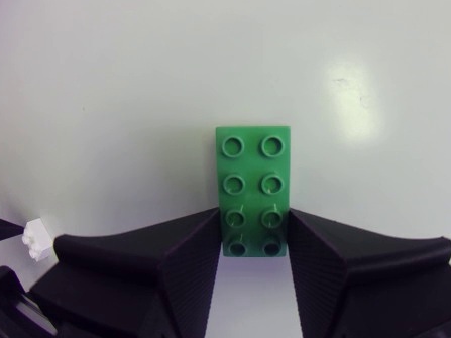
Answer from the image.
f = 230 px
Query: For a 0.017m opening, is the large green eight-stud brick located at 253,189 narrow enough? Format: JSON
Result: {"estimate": false}
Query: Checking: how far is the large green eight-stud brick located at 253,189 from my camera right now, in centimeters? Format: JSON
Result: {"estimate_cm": 10.6}
